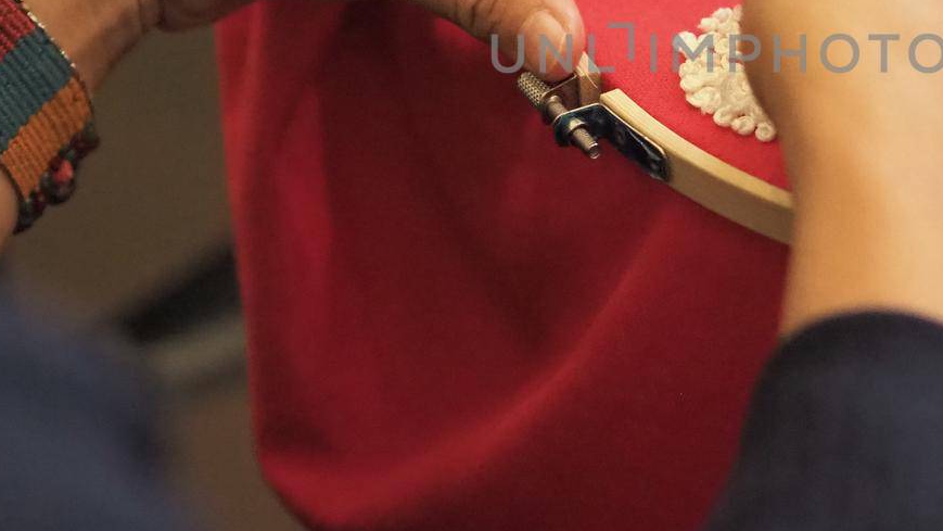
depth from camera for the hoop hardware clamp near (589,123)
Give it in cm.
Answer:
44.9cm.
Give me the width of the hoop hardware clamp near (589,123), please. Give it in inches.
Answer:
Around 0.5in, I'd say.
